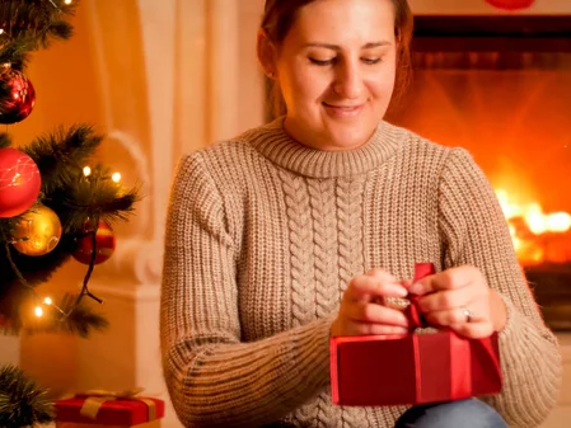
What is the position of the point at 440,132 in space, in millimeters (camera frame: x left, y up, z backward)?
(-404, 212, -2429)

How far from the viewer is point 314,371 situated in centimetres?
96

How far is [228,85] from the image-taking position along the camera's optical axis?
2.27m

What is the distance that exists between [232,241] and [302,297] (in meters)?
0.11

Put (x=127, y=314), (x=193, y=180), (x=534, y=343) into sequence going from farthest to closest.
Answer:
(x=127, y=314) → (x=193, y=180) → (x=534, y=343)

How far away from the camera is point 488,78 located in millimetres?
2402

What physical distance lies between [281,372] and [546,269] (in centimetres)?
158

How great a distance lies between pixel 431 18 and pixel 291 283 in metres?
1.39

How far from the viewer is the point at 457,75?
240 cm

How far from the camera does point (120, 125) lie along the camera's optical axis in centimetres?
227

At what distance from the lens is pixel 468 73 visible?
2402 mm

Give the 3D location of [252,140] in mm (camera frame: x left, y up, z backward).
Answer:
(44, 99, -1257)

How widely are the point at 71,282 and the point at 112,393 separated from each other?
0.54 m

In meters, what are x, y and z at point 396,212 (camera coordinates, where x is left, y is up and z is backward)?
(-0.14, 0.00, -1.21)

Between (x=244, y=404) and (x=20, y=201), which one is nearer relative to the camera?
(x=244, y=404)

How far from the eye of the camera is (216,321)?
1.14 metres

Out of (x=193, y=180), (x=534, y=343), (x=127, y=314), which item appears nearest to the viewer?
(x=534, y=343)

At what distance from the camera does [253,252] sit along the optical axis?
47.0 inches

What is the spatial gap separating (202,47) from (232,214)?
1139 millimetres

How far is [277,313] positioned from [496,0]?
139 centimetres

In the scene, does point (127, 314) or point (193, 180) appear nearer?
point (193, 180)

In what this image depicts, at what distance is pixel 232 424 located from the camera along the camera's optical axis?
3.47 feet

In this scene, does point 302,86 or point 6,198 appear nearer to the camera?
point 302,86
